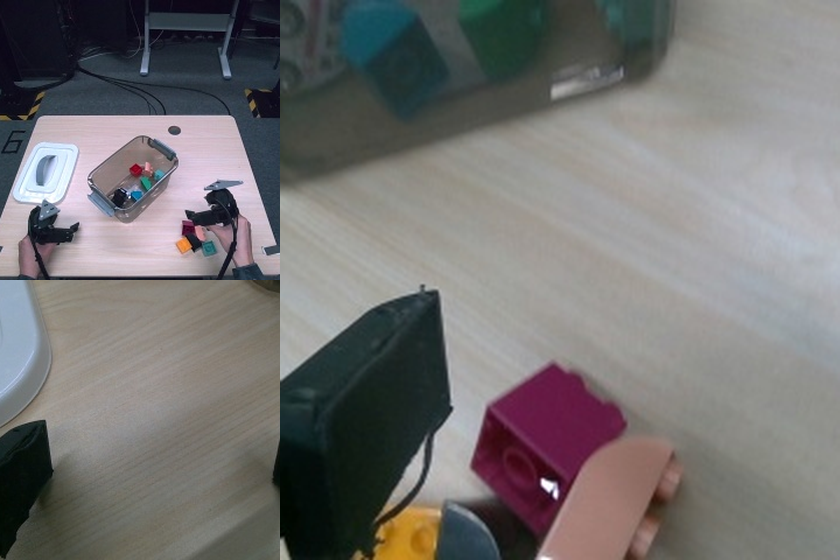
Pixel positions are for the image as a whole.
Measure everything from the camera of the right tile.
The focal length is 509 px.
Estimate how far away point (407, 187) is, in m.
0.212
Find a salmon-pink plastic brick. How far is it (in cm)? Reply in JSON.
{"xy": [615, 509], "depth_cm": 12.7}
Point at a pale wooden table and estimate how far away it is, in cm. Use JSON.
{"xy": [775, 234], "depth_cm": 18.3}
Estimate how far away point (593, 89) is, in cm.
21.7
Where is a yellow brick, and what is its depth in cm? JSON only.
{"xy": [414, 533], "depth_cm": 14.2}
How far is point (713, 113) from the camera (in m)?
0.206
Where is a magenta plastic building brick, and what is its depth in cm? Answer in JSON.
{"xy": [549, 444], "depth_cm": 13.7}
